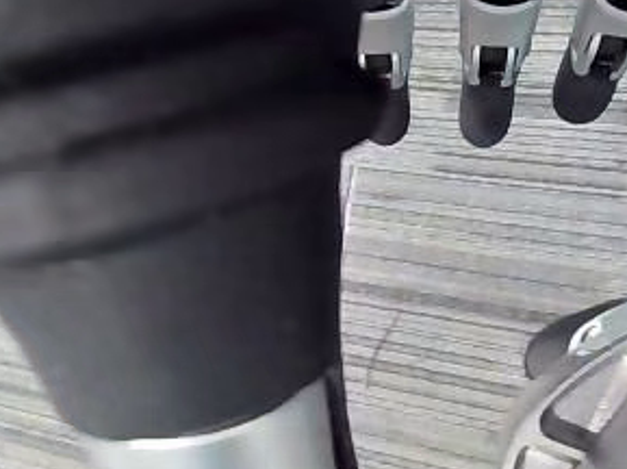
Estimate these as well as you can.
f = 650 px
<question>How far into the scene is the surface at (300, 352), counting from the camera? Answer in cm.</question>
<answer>5.0cm.</answer>
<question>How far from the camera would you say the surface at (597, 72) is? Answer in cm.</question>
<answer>16.7cm.</answer>
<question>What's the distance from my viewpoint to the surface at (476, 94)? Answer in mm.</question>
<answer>205mm.</answer>
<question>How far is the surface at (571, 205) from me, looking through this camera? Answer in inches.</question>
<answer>22.1in.</answer>
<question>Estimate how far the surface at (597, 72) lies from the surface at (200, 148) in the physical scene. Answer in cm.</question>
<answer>15.1cm.</answer>
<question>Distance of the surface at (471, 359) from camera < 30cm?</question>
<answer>Nope.</answer>
